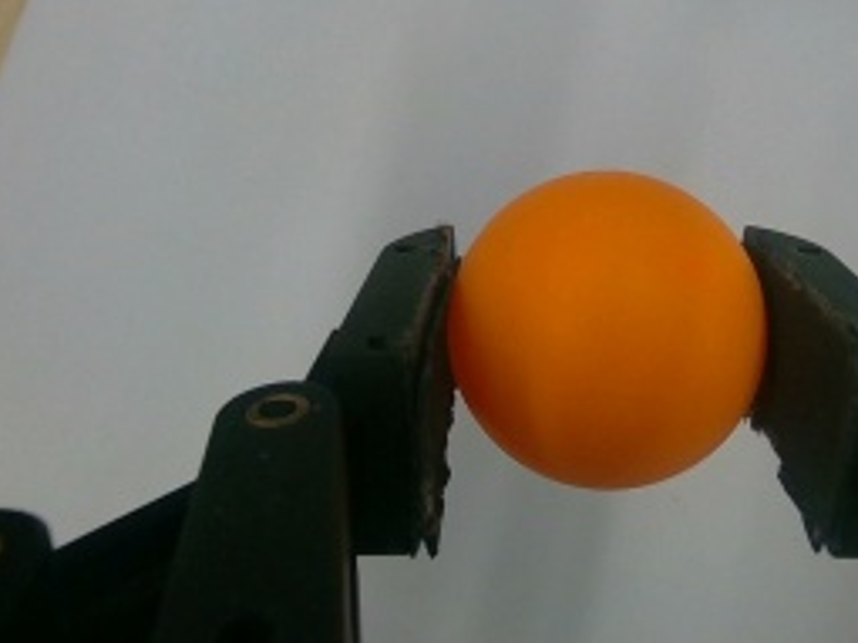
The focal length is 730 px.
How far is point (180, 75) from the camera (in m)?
0.307
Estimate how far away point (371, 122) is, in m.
0.278
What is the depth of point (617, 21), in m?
0.263
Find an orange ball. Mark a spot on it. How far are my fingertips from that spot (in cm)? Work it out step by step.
Where the fingertips would meet: at (597, 287), depth ≈ 11.4 cm
Orange ball: at (607, 324), depth ≈ 6.9 cm
Forward = object depth - fingertip depth = 6.9 - 11.4 = -4.5 cm
Right of the fingertips ≈ -0.3 cm
Down from the fingertips ≈ 0.1 cm
Distance = √(forward² + right² + down²) = √((-4.5)² + (-0.3)² + 0.1²) = 4.5 cm
